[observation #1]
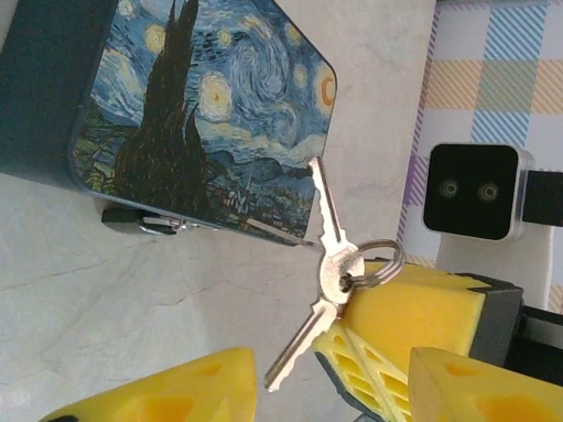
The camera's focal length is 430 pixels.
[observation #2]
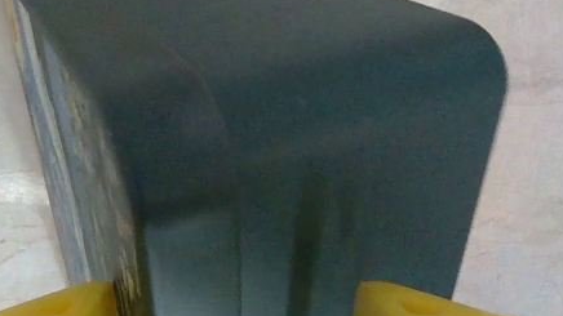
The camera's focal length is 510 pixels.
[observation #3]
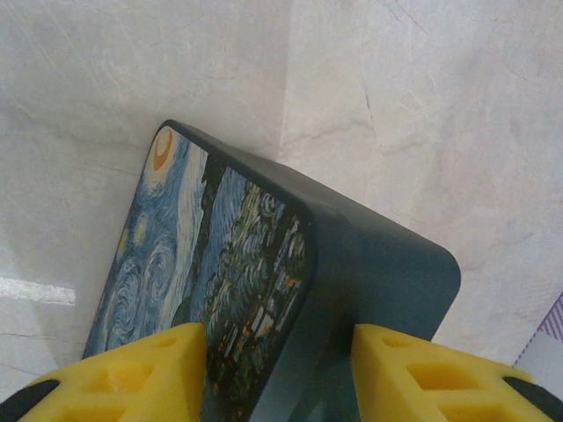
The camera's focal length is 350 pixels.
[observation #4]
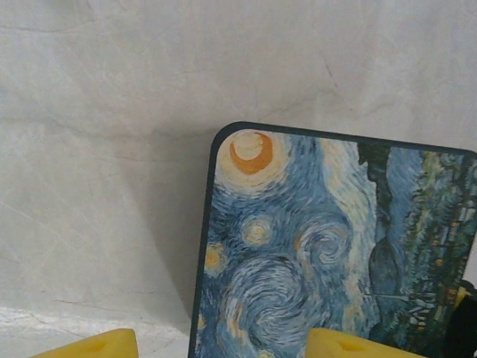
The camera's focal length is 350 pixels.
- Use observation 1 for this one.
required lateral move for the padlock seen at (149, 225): left
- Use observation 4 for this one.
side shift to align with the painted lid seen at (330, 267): 5.4 cm right
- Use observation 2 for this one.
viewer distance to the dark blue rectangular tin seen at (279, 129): 7.2 cm
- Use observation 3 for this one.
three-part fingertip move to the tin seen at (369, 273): 2.3 cm right, 1.9 cm up and 0.6 cm forward
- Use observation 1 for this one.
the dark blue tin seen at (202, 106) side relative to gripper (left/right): left
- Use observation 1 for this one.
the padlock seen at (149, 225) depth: 24.3 cm
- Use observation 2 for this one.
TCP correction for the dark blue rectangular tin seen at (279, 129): 0.6 cm right and 3.9 cm up
